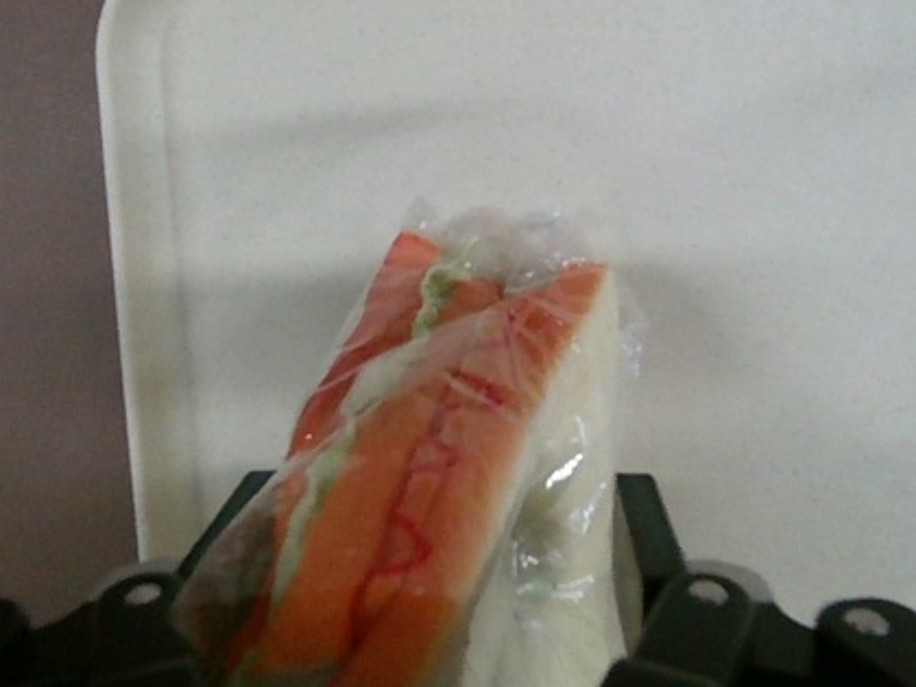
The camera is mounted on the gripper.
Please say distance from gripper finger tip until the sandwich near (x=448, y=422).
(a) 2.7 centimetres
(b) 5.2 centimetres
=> a
